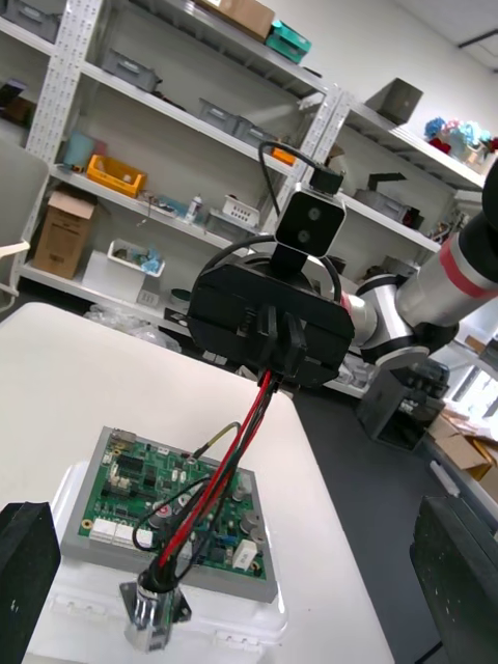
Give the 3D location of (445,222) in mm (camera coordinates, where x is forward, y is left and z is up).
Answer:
(2985, -1477, 800)

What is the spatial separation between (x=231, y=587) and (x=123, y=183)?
7.967ft

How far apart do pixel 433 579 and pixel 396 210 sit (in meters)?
2.934

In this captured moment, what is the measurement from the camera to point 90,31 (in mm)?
2050

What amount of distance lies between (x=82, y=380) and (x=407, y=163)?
9.154 ft

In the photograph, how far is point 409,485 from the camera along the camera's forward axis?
8.501ft

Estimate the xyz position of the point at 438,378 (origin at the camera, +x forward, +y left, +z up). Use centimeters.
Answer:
(290.9, -138.4, -34.2)

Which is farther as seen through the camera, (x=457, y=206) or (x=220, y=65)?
(x=457, y=206)

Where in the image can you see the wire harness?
(237, 451)

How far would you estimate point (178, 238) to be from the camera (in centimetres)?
271.4

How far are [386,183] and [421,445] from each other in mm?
1985

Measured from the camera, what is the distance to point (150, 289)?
2.816m

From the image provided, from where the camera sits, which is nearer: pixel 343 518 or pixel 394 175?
pixel 343 518

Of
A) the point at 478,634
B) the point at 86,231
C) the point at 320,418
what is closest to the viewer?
the point at 478,634

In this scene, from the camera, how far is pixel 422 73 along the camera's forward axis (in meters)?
2.648

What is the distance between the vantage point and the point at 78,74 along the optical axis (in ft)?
6.911

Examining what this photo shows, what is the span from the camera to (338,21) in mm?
2481

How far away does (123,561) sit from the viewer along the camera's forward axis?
0.329 metres
